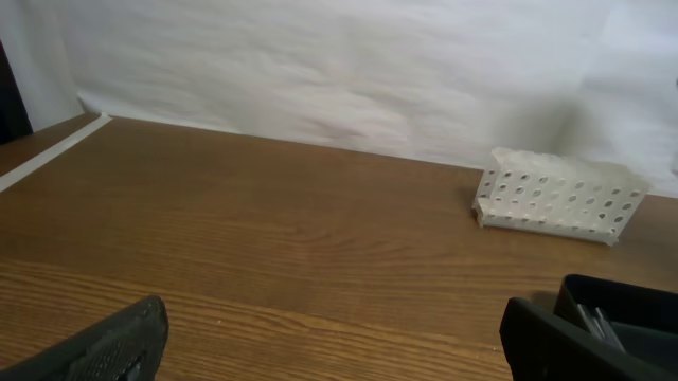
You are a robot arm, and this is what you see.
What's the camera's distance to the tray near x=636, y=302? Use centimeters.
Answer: 32.1 centimeters or so.
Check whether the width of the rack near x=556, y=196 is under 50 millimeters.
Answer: No.
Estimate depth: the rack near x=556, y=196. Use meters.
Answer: I'd say 0.431 meters.
